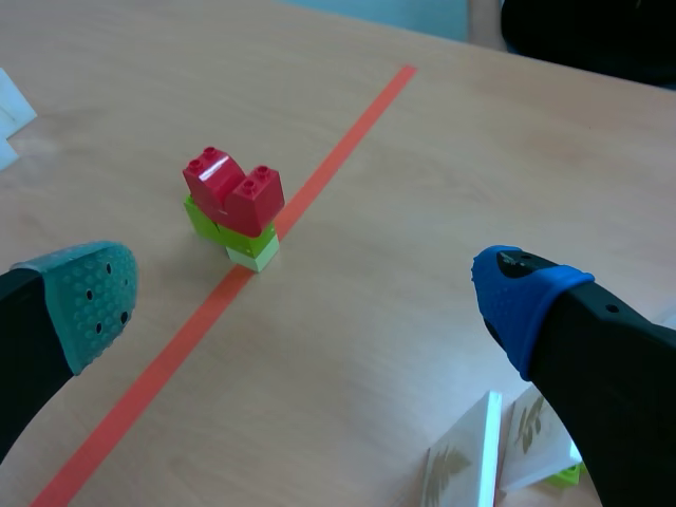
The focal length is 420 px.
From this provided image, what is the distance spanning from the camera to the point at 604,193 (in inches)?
16.41

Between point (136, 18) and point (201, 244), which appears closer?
point (201, 244)

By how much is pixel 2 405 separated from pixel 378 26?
0.67 m

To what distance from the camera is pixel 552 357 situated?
0.283 feet

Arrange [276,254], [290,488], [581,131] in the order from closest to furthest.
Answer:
1. [290,488]
2. [276,254]
3. [581,131]

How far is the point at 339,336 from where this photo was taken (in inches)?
12.83

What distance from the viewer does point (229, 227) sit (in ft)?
1.05

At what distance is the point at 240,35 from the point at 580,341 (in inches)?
25.81

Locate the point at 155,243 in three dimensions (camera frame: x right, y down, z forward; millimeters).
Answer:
(-174, -7, 379)

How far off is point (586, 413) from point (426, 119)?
451 mm

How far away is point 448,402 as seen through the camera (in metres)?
0.30

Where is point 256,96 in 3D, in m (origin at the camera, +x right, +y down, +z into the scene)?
(-0.110, -0.193, 0.514)

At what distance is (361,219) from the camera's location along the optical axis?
39.6 centimetres

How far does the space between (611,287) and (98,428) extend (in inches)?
16.43

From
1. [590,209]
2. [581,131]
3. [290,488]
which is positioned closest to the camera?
[290,488]

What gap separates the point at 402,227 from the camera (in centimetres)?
39.0

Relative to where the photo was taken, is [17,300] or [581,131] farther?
[581,131]

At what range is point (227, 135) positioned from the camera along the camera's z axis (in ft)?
1.54

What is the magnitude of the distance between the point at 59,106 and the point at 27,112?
36 mm

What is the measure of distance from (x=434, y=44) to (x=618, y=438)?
61.7cm

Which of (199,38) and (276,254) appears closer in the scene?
(276,254)

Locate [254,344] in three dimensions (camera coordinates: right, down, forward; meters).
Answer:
(-0.070, 0.073, 0.321)

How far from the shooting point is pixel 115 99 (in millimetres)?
513
